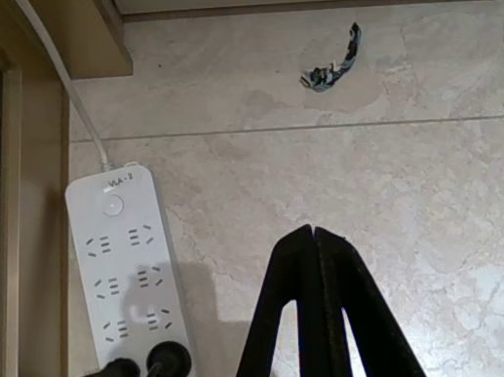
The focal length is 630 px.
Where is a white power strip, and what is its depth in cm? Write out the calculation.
Position in the image: (122, 242)
Edge pixels: (105, 171), (146, 357)
Size in the image = √((146 - 105)² + (357 - 171)²) = 190 px
Physical size ≈ 18.0 cm
Depth = focal length · physical size / size in the image = 630 · 18.0 / 190 = 59.7 cm
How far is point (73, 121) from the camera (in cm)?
64.1
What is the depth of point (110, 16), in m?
0.580
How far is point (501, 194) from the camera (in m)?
0.615
